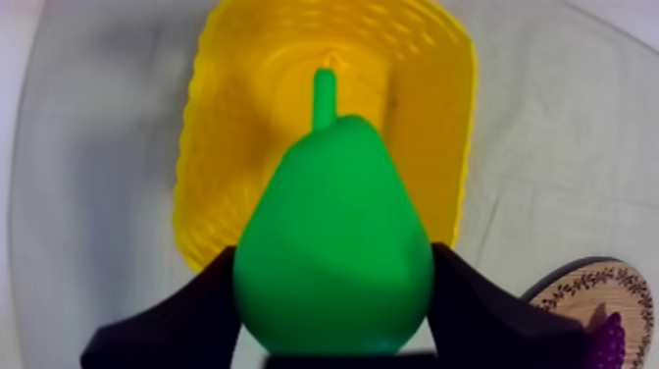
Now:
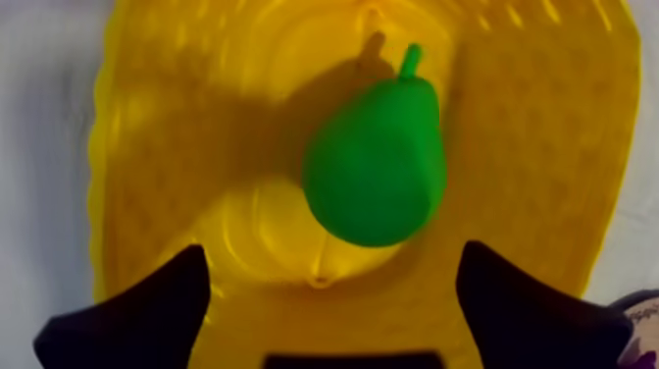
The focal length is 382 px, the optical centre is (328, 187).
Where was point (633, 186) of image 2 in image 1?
[560, 171]
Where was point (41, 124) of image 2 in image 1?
[124, 136]
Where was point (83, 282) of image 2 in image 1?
[145, 247]
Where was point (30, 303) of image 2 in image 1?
[98, 269]
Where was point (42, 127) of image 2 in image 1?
[125, 138]
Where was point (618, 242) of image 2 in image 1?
[554, 217]
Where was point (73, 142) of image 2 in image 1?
[147, 148]
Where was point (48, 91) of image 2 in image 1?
[131, 115]
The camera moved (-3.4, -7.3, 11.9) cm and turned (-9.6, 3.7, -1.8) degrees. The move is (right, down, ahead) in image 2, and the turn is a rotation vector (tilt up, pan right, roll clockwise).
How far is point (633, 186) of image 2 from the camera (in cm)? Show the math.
Match in image 1: (560, 171)
Lens distortion: too large to triangulate
Depth by eye ≈ 25.5 cm
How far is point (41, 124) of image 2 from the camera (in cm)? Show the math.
Match in image 1: (124, 136)
Lens distortion: too large to triangulate
Depth by eye ≈ 20.1 cm
